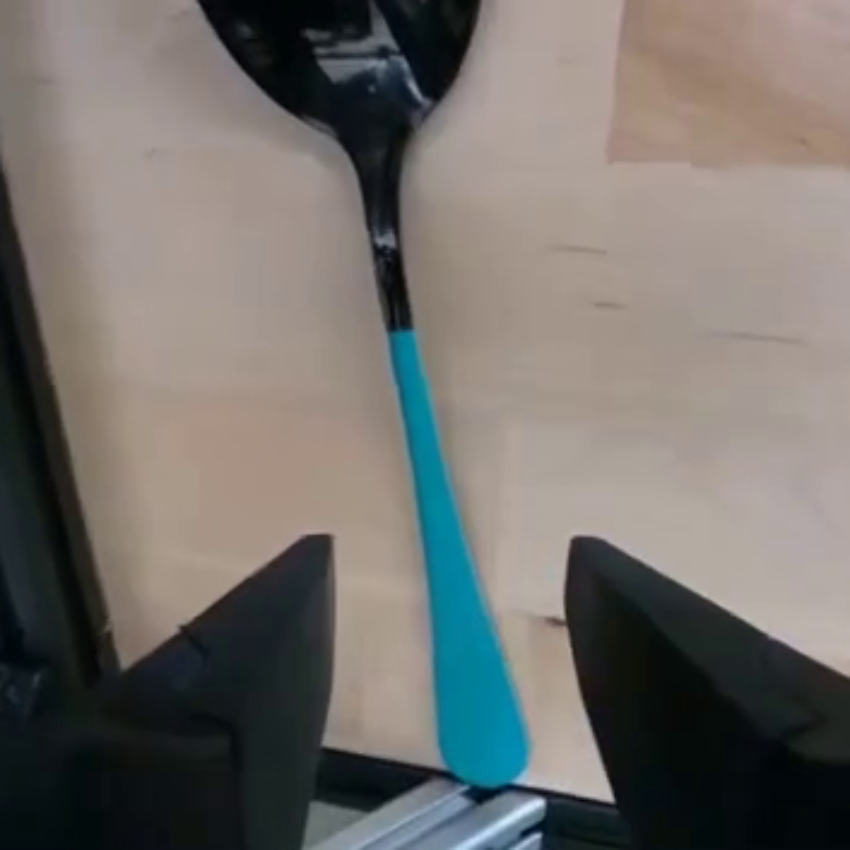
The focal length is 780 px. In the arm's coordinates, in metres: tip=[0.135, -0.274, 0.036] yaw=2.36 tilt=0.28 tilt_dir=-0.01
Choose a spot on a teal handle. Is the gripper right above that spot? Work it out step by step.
Teal handle: pixel (482, 735)
Going straight down, the gripper lands at: (489, 425)
Gap right in the picture ≈ 0.003 m
Gap up in the picture ≈ -0.080 m
Picture right, in the arm's axes = (cos(yaw), sin(yaw)) = (cos(2.36), sin(2.36)) = (-0.710, 0.704)
Picture up, in the arm's axes = (-sin(yaw), cos(yaw)) = (-0.704, -0.710)
Move = gap right × picture right + gap up × picture up = 0.003 × (-0.710, 0.704) + (-0.080) × (-0.704, -0.710) = (0.054, 0.059) m
New position = tip + move = (0.135, -0.274) + (0.054, 0.059) = (0.189, -0.215) m
Length of the move = √(0.054² + 0.059²) = 0.080 m
Lined up (within 0.02 m)? 0.080 ≥ 0.02, so no
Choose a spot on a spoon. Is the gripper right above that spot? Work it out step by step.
Spoon: pixel (352, 61)
Going straight down, the gripper lands at: (489, 425)
Gap right in the picture ≈ -0.023 m
Gap up in the picture ≈ 0.062 m
Picture right, in the arm's axes = (cos(yaw), sin(yaw)) = (cos(2.36), sin(2.36)) = (-0.710, 0.704)
Picture up, in the arm's axes = (-sin(yaw), cos(yaw)) = (-0.704, -0.710)
Move = gap right × picture right + gap up × picture up = -0.023 × (-0.710, 0.704) + 0.062 × (-0.704, -0.710) = (-0.027, -0.060) m
New position = tip + move = (0.135, -0.274) + (-0.027, -0.060) = (0.108, -0.334) m
Length of the move = √((-0.027)² + (-0.060)²) = 0.066 m
Lined up (within 0.02 m)? 0.066 ≥ 0.02, so no
